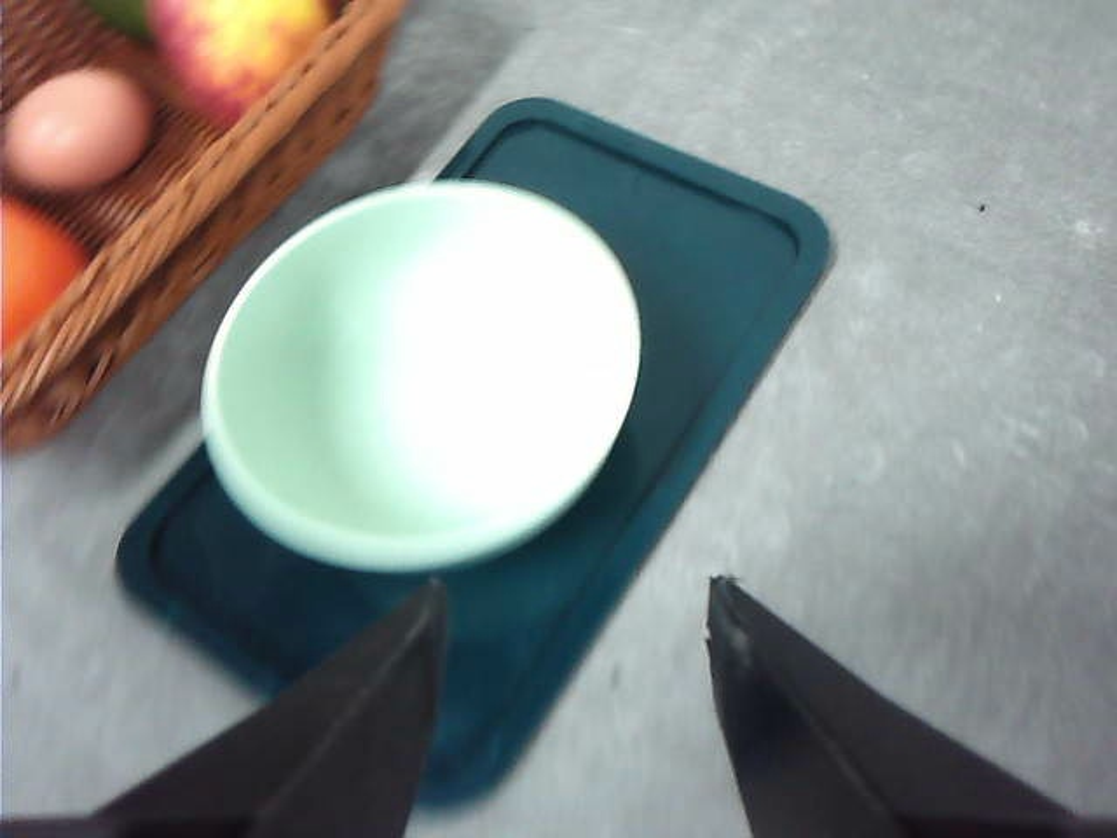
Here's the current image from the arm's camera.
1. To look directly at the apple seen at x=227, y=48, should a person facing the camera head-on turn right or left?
Right
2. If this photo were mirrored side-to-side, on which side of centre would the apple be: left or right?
Right
